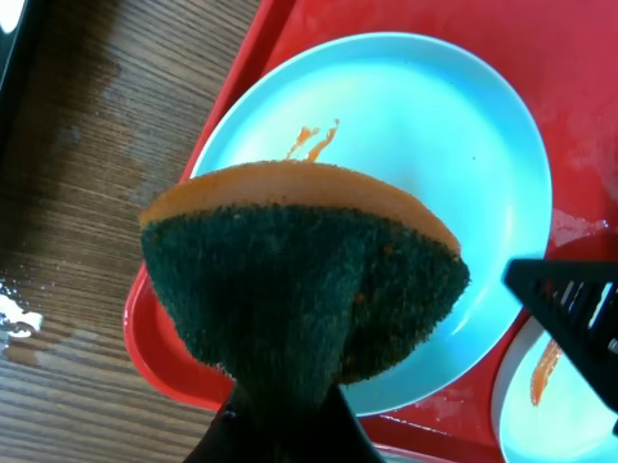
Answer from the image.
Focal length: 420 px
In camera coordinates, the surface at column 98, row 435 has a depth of 21.4 centimeters.
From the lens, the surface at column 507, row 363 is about 27.2 centimeters away.
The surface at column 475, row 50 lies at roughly 20.5 centimeters from the camera.
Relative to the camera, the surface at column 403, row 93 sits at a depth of 19.5 centimeters.
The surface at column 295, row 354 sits 6.9 centimeters from the camera.
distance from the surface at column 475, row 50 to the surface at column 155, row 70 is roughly 15.0 centimeters
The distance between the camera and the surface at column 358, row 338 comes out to 7.8 centimeters.
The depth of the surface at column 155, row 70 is 17.0 centimeters.
